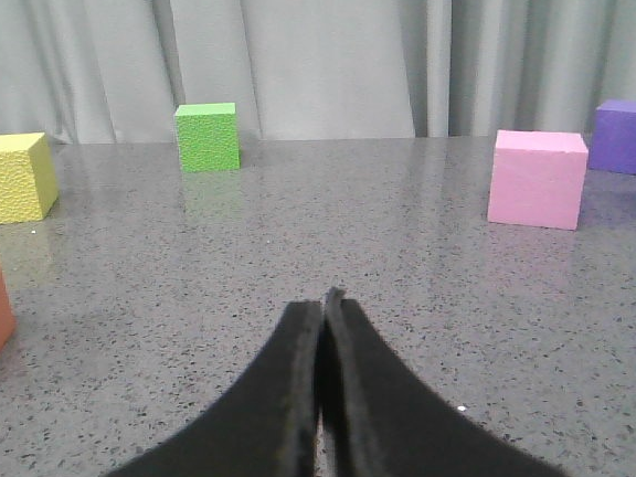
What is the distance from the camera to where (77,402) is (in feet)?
0.81

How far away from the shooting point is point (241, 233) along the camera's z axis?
413mm

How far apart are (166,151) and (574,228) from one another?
1.496 ft

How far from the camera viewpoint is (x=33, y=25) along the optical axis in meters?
0.66

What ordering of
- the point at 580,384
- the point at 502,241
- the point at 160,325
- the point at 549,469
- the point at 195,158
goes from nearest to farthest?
the point at 549,469 → the point at 580,384 → the point at 160,325 → the point at 502,241 → the point at 195,158

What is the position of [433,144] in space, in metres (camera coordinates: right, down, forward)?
(0.140, -0.115, 0.652)

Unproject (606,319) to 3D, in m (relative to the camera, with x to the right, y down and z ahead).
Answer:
(0.154, 0.043, 0.293)

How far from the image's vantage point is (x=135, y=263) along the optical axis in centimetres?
37.3

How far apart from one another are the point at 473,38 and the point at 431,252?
1.335 ft

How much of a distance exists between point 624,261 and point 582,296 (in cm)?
6.5

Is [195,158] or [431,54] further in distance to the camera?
[431,54]

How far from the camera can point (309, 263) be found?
1.191ft

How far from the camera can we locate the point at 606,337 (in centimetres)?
27.8

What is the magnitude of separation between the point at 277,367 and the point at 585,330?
0.801 feet

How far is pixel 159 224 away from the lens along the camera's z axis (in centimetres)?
43.4

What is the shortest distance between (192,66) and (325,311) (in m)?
0.59

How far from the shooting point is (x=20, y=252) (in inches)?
15.58

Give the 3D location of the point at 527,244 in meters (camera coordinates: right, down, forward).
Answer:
(0.147, 0.004, 0.382)

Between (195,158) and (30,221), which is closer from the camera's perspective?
(30,221)

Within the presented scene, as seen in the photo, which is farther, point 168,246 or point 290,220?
point 290,220

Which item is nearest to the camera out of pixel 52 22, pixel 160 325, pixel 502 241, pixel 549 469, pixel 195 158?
pixel 549 469

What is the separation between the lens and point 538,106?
695 millimetres

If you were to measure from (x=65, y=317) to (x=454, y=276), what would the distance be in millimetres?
231
